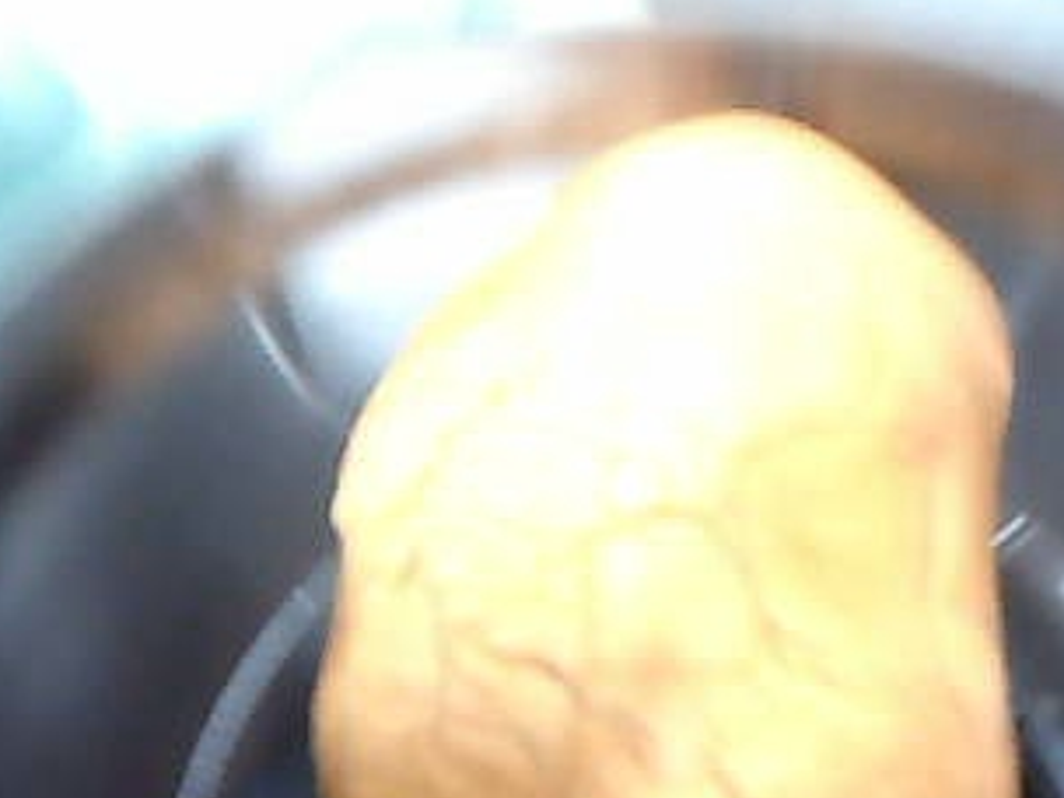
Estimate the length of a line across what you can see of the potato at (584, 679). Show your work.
Actual size ≈ 4.3 cm
Endpoints: (323, 679), (1006, 679)
Size in pixels = 1006 - 323 = 683 px
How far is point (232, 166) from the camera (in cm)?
11.2
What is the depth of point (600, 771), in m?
0.09
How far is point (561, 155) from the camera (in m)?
0.12
